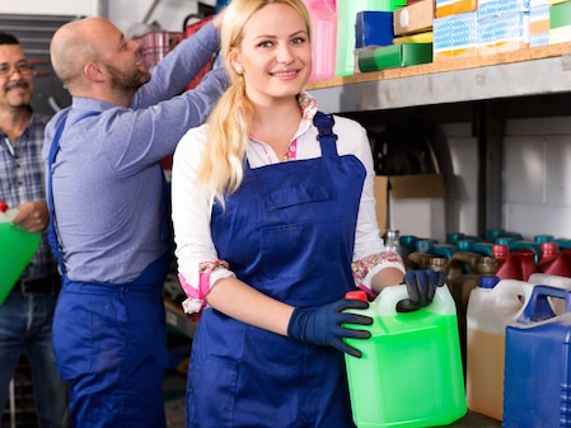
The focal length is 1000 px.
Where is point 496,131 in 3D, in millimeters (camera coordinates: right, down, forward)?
(682, -267, 3249)

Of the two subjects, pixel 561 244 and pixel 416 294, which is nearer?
pixel 416 294

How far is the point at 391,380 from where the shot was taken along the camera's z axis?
6.43 ft

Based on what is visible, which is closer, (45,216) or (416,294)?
(416,294)

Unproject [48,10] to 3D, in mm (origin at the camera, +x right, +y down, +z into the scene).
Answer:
(-1186, -1021, 4955)

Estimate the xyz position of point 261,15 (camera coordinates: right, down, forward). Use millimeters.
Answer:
(-55, -450, 2258)

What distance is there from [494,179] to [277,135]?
1.19m

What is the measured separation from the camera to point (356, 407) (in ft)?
6.60

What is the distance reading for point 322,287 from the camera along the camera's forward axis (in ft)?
7.24

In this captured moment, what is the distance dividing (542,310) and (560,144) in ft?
3.58

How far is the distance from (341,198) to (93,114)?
1.03 metres

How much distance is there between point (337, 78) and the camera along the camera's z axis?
8.43 feet

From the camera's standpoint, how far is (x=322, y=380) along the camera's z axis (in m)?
2.20

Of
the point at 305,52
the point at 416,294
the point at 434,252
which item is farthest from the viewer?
the point at 434,252

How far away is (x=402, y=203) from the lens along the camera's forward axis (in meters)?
3.21

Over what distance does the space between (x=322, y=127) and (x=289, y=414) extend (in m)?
0.65

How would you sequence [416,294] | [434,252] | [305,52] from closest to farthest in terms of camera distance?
[416,294], [305,52], [434,252]

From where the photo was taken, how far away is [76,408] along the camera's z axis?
2.96 meters

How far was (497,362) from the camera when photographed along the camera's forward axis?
2.12 meters

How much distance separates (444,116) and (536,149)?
1.48 ft

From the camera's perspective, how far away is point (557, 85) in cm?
173

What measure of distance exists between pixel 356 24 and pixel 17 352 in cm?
187

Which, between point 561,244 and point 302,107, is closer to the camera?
point 302,107
